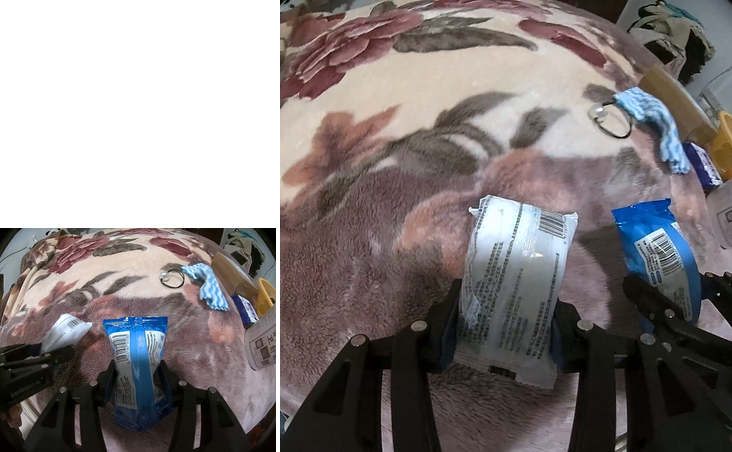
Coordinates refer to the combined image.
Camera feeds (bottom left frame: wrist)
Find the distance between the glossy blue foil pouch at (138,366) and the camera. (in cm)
8.0

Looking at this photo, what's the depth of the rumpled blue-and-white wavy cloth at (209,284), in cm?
13.6

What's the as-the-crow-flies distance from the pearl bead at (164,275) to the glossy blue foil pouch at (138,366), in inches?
8.3

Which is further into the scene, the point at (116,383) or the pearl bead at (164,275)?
pearl bead at (164,275)

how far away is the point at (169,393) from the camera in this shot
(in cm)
6.8

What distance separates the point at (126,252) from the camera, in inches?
11.1

